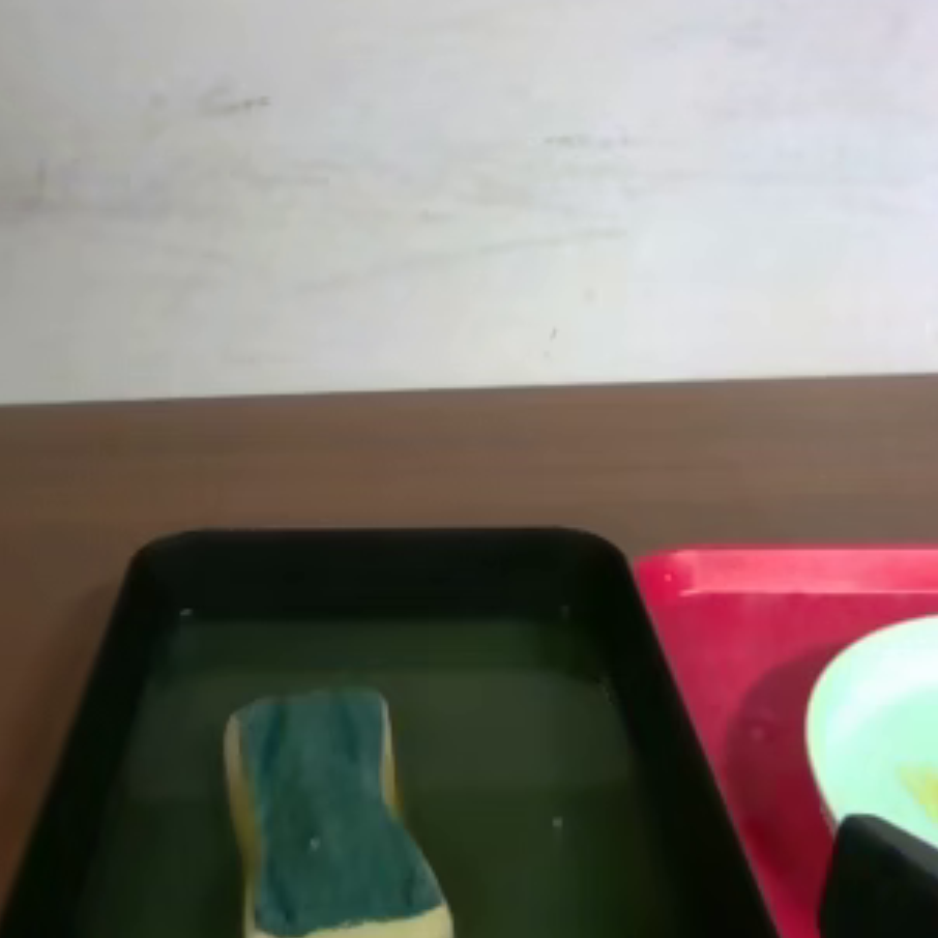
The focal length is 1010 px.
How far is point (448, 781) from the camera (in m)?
0.330
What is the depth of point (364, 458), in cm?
55.0
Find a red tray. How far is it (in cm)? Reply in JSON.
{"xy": [759, 610], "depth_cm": 41.2}
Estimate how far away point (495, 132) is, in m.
0.554
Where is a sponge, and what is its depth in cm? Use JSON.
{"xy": [346, 905], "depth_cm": 25.8}
